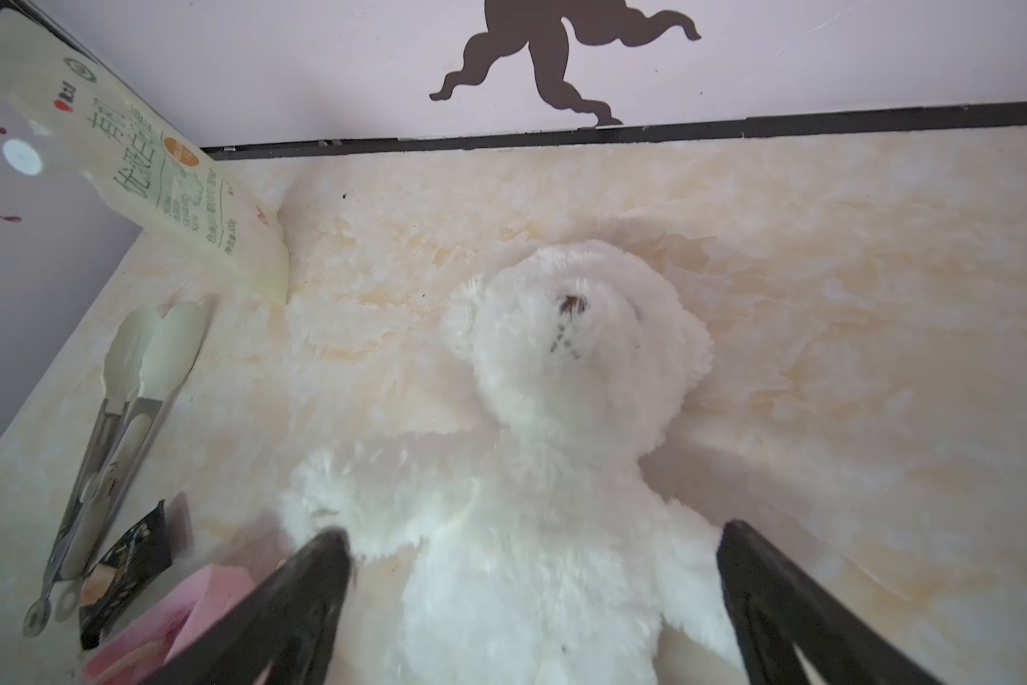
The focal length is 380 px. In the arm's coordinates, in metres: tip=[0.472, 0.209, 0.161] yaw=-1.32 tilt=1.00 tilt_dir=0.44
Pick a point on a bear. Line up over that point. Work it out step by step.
Bear: at (569, 355)
Spot straight below the gripper: (576, 545)
Error right in the picture: about 0.006 m
Error up in the picture: about 0.064 m
Picture right, in the arm's axes = (cos(yaw), sin(yaw)) = (cos(-1.32), sin(-1.32)) = (0.248, -0.969)
Picture up, in the arm's axes = (-sin(yaw), cos(yaw)) = (0.969, 0.248)
Move = error right * picture right + error up * picture up = 0.006 * (0.248, -0.969) + 0.064 * (0.969, 0.248) = (0.064, 0.010) m
New position = tip + move = (0.472, 0.209) + (0.064, 0.010) = (0.536, 0.219) m
Length of the move = sqrt(0.064^2 + 0.010^2) = 0.065 m
Lined up already (within 0.02 m)? 0.065 >= 0.02, so no
